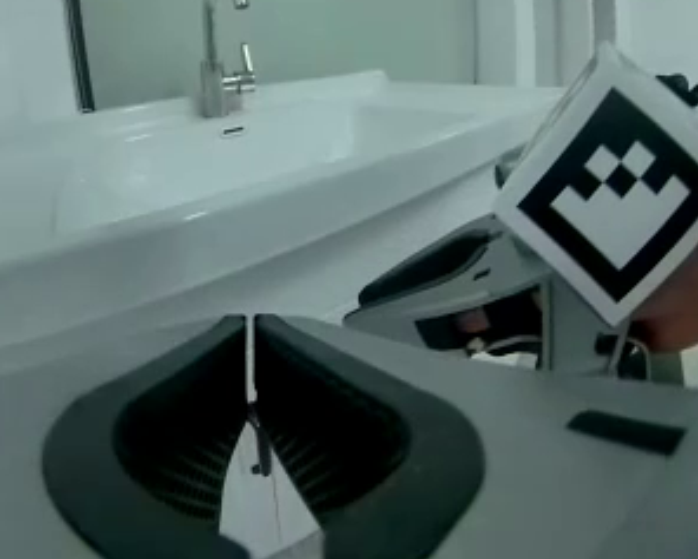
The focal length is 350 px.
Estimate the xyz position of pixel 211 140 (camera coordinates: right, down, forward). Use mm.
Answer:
(-235, -234, 552)

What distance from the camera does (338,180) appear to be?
0.840 ft

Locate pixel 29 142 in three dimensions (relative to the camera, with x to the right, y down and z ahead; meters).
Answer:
(-0.541, -0.197, 0.421)

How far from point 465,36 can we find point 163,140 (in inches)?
54.60

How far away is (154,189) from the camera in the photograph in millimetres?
509

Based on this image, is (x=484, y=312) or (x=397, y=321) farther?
(x=397, y=321)

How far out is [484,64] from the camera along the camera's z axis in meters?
1.43

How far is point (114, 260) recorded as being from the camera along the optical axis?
0.17 metres

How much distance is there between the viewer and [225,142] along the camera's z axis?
56.6cm

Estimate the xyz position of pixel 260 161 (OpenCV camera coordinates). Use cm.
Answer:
(-15.7, -21.0, 61.3)

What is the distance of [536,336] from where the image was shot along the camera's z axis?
0.570 feet

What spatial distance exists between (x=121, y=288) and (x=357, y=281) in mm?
223

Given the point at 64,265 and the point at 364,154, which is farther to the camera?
the point at 364,154

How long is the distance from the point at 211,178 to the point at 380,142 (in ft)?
1.12

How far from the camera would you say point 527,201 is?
125 millimetres

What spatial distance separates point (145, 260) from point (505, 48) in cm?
170.0

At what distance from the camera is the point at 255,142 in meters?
0.60

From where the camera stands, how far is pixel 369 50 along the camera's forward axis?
100.0 cm

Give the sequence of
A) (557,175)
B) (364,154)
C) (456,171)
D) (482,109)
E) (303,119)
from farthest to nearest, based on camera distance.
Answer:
(303,119) > (482,109) > (456,171) > (364,154) > (557,175)

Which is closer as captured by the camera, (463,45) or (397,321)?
(397,321)

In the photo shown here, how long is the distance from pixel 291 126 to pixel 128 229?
1.786 ft

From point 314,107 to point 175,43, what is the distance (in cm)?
37.2

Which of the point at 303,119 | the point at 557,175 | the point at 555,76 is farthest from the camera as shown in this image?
the point at 555,76
